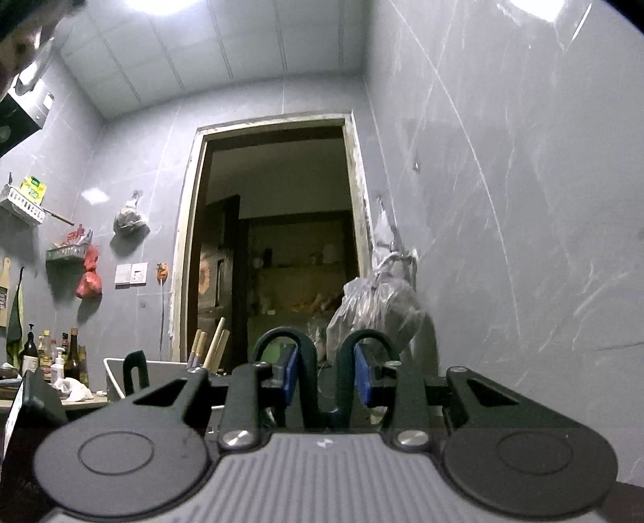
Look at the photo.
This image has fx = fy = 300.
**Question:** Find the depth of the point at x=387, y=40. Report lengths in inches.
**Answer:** 32.2 inches.

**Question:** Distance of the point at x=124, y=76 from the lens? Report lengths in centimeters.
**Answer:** 109.2 centimeters.

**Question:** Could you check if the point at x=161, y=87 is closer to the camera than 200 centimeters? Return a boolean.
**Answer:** True

